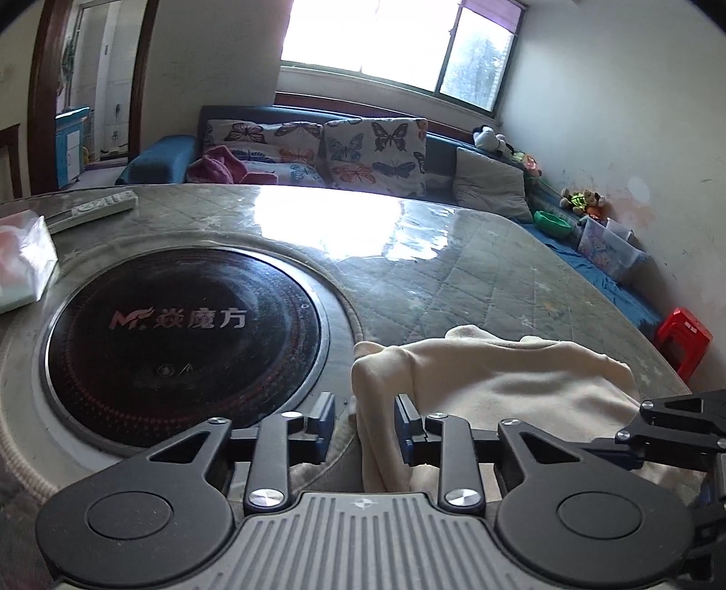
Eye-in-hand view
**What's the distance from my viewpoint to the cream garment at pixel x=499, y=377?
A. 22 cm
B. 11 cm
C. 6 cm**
A.

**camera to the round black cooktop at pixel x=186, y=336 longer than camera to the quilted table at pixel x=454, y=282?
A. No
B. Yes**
A.

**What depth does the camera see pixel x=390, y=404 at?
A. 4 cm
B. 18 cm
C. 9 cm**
B.

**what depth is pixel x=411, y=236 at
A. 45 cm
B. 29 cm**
A.

